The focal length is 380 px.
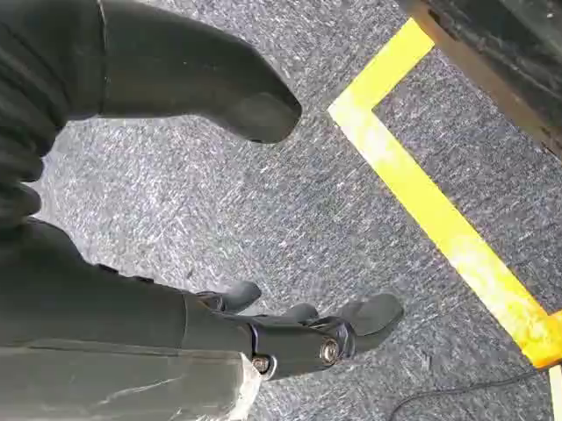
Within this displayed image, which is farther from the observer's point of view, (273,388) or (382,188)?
(273,388)

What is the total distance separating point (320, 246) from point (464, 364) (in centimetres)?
32.1

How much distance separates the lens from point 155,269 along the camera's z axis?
1023 mm

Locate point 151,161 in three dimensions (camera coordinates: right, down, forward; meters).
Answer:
(-0.331, -0.125, 0.995)

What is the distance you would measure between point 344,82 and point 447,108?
0.19m

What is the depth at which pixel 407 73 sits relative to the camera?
0.62 m

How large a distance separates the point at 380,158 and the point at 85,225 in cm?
94.3

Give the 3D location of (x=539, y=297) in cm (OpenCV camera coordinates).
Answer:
(38.6, 13.0, 54.1)

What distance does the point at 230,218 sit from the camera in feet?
2.83

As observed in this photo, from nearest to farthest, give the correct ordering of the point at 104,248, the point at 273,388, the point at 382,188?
1. the point at 382,188
2. the point at 273,388
3. the point at 104,248

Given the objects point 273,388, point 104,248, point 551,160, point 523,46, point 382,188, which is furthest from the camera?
point 104,248

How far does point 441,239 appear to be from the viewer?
2.012 feet

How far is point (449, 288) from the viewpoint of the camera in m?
0.61

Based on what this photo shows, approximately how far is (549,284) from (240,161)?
1.993 ft

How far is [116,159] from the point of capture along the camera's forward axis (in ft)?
3.52

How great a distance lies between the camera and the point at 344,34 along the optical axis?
2.213 ft

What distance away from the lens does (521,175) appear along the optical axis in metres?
0.54

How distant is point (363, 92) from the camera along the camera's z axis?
2.186 feet

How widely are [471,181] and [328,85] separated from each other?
306 mm

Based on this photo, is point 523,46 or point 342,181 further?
point 342,181

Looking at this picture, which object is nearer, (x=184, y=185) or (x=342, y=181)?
(x=342, y=181)

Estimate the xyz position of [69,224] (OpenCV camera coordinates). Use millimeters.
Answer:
(-667, 46, 1234)

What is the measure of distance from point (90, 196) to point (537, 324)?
3.783 ft
